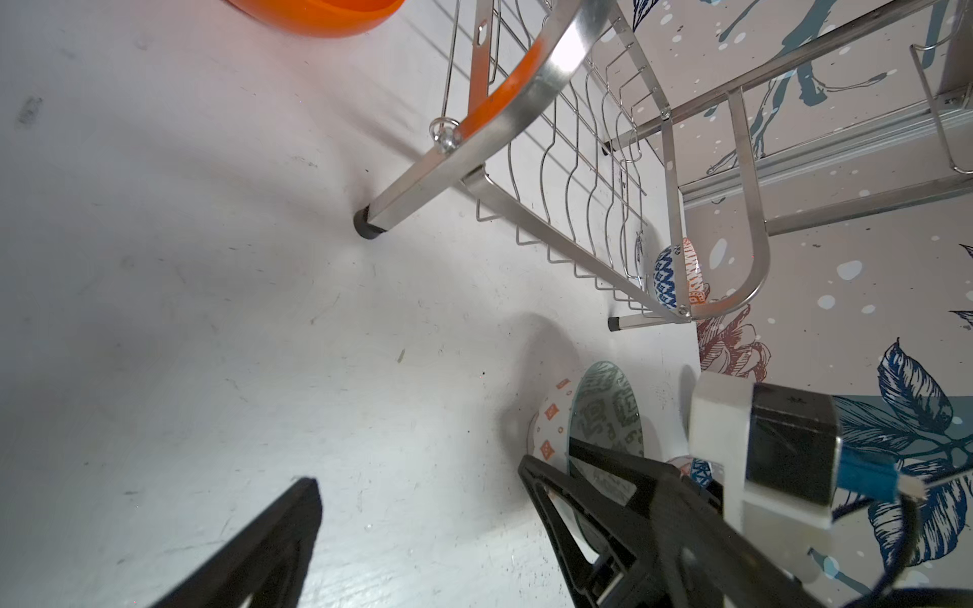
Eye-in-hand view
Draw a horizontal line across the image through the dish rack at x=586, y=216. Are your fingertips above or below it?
below
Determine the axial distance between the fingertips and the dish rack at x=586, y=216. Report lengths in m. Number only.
0.328
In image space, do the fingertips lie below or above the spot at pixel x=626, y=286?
below
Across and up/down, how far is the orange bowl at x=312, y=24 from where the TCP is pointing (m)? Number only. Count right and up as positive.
-0.067, 0.118
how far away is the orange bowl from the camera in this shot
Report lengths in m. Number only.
0.137
